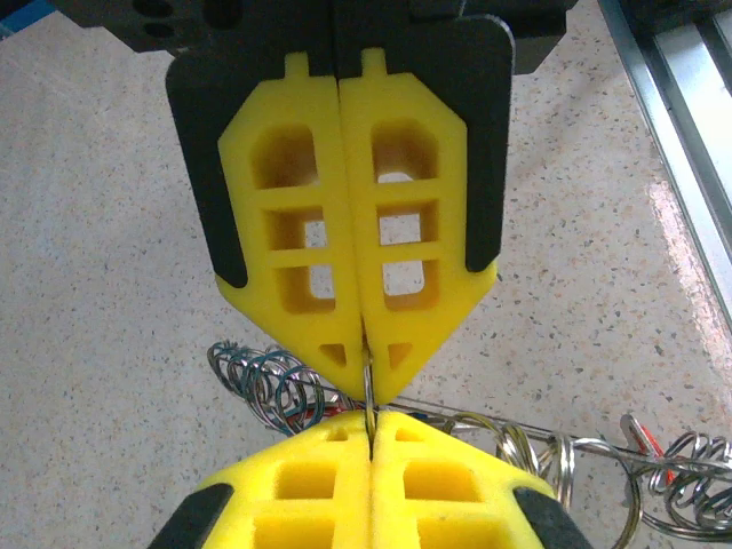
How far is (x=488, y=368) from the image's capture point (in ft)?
0.80

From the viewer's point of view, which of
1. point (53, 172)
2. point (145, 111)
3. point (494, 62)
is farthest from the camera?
point (53, 172)

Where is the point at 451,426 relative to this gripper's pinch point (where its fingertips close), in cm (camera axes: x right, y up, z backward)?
(4.4, -4.7, -14.3)

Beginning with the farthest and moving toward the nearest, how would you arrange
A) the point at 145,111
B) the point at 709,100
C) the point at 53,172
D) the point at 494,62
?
the point at 53,172
the point at 145,111
the point at 709,100
the point at 494,62

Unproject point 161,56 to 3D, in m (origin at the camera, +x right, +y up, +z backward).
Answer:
(-0.207, 0.220, -0.447)

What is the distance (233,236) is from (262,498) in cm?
4.2

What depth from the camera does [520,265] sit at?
0.25m

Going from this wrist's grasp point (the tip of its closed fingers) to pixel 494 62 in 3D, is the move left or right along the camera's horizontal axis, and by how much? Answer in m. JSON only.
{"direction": "right", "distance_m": 0.018}

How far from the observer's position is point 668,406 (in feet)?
0.68

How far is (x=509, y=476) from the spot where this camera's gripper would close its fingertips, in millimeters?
34

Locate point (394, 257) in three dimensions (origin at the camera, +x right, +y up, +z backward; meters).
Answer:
(0.005, 0.003, -0.078)

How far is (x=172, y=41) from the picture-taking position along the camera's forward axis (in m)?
0.09

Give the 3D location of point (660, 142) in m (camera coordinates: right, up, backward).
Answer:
(0.163, 0.073, -0.244)

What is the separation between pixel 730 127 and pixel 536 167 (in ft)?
0.32

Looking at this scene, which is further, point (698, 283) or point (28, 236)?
point (28, 236)

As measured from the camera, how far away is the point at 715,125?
0.774 ft

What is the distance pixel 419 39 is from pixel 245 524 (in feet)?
0.23

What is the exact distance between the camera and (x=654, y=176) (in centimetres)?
24.0

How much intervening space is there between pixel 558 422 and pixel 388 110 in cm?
20.6

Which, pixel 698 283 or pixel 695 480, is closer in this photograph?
pixel 695 480

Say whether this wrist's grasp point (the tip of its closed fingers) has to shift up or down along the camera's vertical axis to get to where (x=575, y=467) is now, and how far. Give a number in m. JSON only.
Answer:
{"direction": "down", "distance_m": 0.060}

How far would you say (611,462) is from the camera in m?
0.21

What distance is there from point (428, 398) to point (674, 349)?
125 millimetres

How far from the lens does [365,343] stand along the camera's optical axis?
8.6 centimetres

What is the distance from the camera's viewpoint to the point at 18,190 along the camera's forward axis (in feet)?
1.56

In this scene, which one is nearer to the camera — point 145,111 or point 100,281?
point 100,281

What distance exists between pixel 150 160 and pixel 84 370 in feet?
0.62
